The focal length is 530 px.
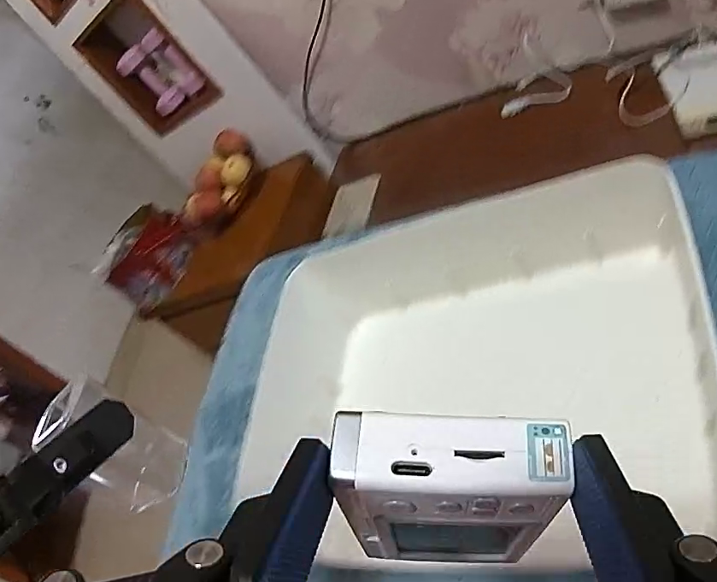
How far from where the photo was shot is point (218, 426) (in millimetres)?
541

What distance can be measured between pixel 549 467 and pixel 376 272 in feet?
1.13

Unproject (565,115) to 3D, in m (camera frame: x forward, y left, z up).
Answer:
(0.957, -0.401, 0.356)

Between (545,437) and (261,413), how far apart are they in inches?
12.20

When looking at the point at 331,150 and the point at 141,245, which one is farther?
the point at 331,150

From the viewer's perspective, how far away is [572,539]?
270 millimetres

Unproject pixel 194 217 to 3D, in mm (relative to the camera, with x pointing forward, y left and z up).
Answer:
(1224, 398, 176)

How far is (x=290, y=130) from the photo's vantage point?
50.20 inches

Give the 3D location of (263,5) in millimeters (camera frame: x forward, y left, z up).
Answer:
(1096, 245, 661)

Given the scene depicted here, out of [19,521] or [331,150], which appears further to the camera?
[331,150]

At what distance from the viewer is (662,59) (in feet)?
2.76

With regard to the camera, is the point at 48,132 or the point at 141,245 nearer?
the point at 141,245

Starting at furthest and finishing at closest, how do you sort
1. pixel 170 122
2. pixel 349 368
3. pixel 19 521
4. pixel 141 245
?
pixel 170 122
pixel 141 245
pixel 349 368
pixel 19 521

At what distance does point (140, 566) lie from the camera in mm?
1519

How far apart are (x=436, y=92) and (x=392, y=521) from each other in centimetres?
122.4

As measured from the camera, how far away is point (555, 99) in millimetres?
1005

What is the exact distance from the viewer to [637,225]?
1.099 ft

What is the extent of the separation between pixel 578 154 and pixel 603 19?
350mm

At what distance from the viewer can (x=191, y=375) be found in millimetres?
1912

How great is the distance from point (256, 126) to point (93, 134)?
1480 millimetres

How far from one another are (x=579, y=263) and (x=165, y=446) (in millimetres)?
318

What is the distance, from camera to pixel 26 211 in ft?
6.46

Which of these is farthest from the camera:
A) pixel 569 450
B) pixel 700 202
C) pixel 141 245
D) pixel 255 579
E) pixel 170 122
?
pixel 170 122
